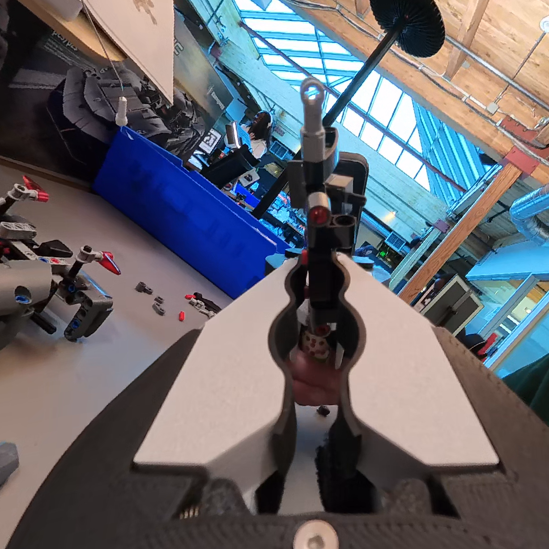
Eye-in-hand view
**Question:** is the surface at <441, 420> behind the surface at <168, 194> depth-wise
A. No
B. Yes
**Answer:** A

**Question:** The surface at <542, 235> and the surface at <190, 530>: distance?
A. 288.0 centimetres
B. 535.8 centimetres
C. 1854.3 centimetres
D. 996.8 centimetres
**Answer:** B

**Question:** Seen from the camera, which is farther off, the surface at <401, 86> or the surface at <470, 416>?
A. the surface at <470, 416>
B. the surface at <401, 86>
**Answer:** B

